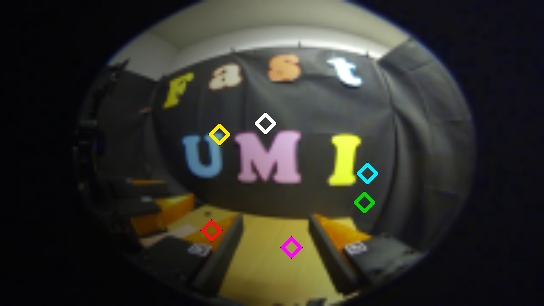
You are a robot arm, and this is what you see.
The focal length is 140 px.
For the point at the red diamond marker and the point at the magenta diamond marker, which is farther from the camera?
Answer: point at the magenta diamond marker
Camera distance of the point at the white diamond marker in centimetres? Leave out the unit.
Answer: 68.3
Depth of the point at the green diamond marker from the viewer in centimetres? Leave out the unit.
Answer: 63.1
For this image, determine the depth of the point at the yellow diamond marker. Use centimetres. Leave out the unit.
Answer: 74.4
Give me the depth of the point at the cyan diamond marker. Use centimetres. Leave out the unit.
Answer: 60.8
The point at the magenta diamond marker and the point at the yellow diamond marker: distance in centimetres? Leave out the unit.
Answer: 79.9
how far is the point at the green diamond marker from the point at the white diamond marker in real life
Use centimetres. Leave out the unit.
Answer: 77.3
